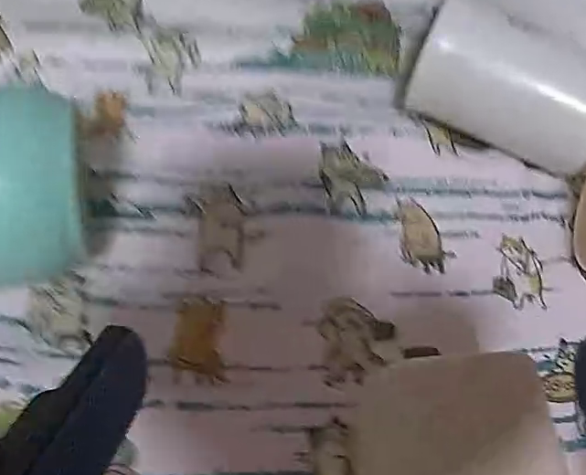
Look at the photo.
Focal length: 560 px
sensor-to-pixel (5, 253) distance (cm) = 20
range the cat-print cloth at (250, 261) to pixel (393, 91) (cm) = 16
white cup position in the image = (506, 92)
